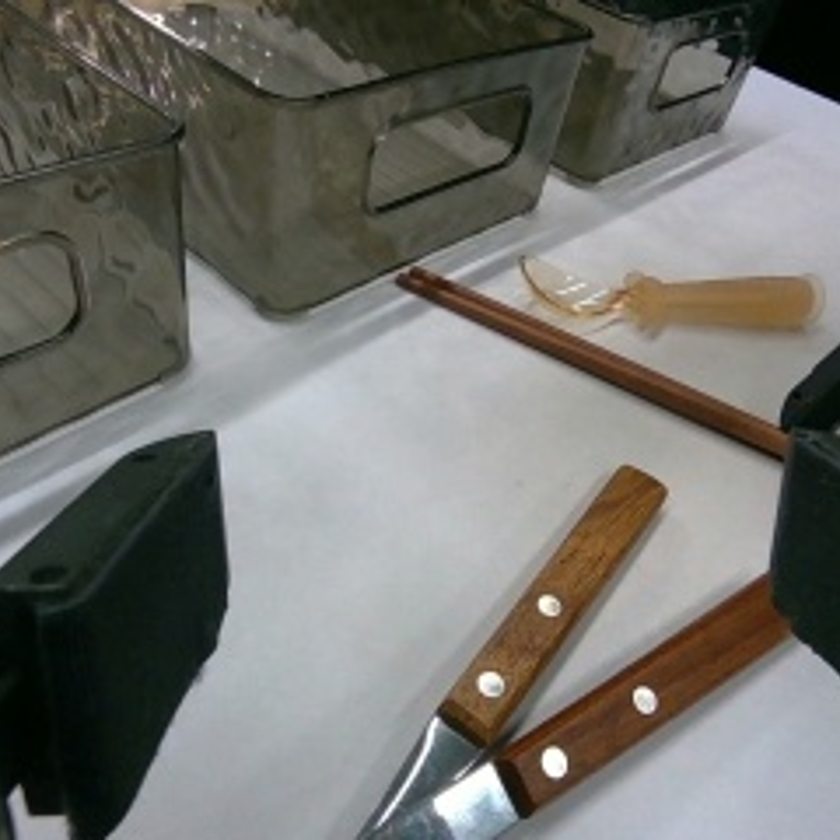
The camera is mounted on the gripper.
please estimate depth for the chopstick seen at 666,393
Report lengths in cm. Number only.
25.8
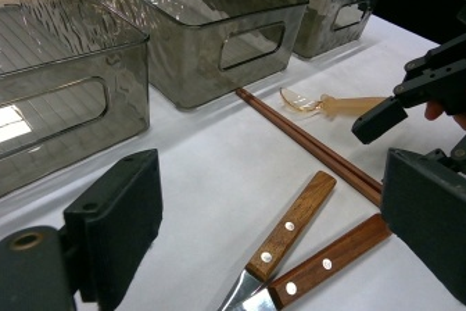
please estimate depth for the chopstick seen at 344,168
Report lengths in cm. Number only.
24.2
